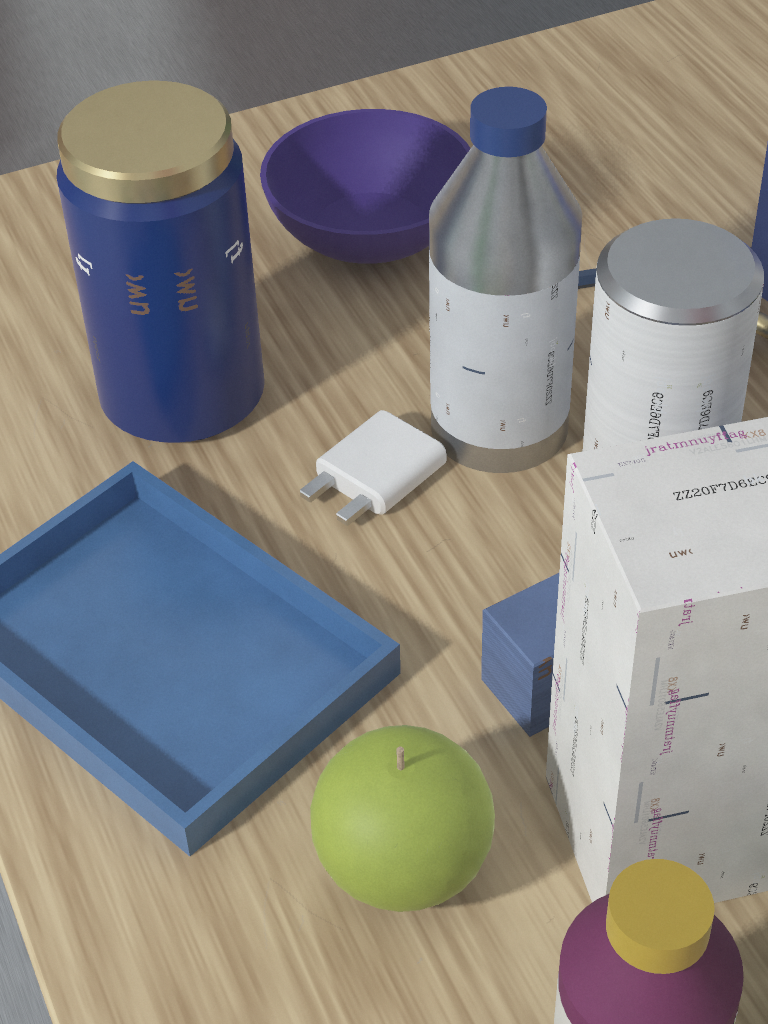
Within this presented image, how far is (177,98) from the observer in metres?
0.737

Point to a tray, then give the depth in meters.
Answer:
[176,654], 0.715 meters

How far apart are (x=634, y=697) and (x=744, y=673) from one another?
0.035 meters

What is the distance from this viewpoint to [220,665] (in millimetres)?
711

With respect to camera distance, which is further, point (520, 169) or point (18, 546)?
point (18, 546)

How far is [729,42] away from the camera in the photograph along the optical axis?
1036 millimetres

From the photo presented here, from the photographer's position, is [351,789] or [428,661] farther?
[428,661]

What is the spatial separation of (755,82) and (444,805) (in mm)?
568

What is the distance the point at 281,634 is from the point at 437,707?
73 millimetres

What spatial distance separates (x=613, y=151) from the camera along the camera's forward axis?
961 millimetres

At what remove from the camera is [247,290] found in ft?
2.527

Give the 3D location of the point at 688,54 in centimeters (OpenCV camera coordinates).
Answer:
(17.8, -26.8, 102.8)

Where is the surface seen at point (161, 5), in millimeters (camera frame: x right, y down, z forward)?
(-311, -707, 2451)

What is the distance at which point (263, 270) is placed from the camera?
0.896m

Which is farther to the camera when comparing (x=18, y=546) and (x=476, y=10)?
(x=476, y=10)

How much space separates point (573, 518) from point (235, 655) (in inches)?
8.14

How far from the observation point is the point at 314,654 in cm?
71.4

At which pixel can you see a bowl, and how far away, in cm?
(361,182), 93.3 cm

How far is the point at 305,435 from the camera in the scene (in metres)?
0.809
